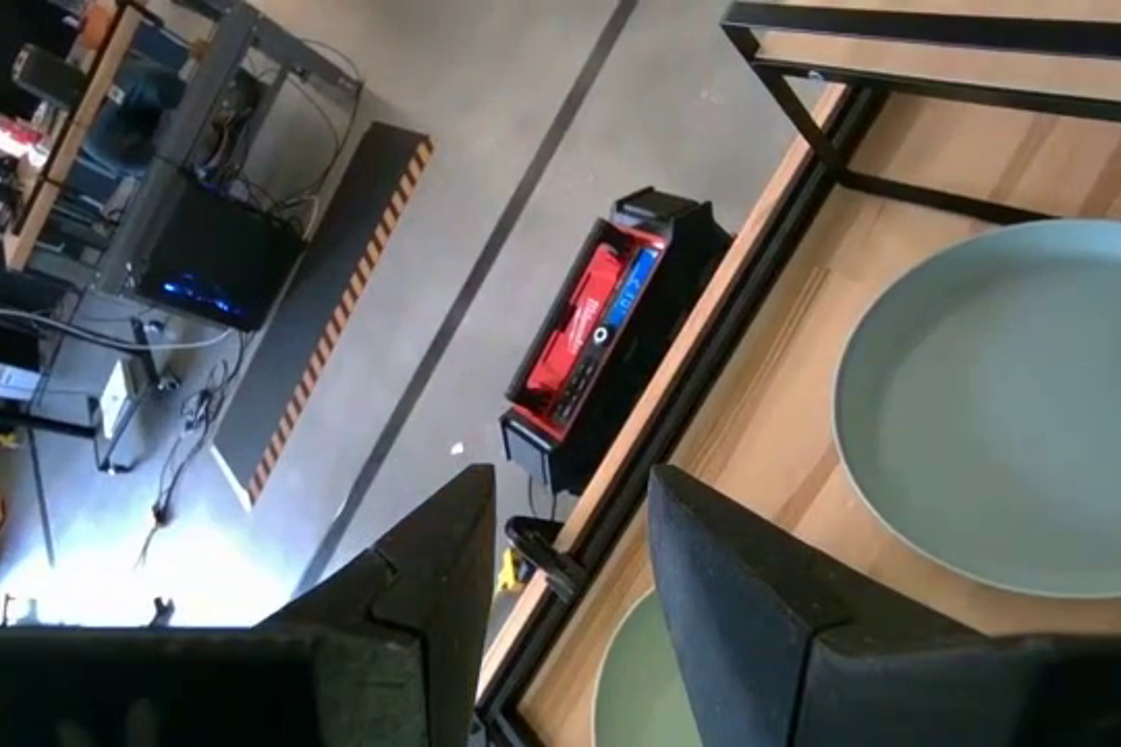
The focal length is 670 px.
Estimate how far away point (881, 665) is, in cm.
5.0
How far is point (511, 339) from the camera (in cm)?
189.4
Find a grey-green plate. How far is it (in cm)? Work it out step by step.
Pixel: (1005, 397)
Endpoints: (1006, 229), (1006, 588)
Span in pixels = 588 − 229 = 359 px
True span ≈ 18.6 cm
Distance = focal length × true span ÷ span in pixels = 670 × 18.6 ÷ 359 = 34.7 cm
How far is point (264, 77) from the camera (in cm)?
300.6
